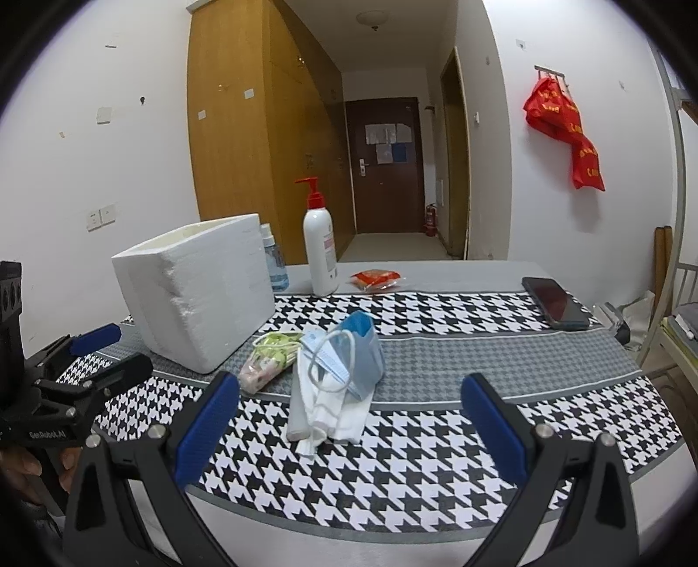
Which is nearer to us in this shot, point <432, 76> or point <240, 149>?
Point <240, 149>
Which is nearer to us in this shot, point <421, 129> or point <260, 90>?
Point <260, 90>
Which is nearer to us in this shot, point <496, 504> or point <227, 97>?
Point <496, 504>
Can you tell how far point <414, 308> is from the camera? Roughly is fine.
~39 cm
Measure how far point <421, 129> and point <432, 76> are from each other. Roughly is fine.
~86 cm
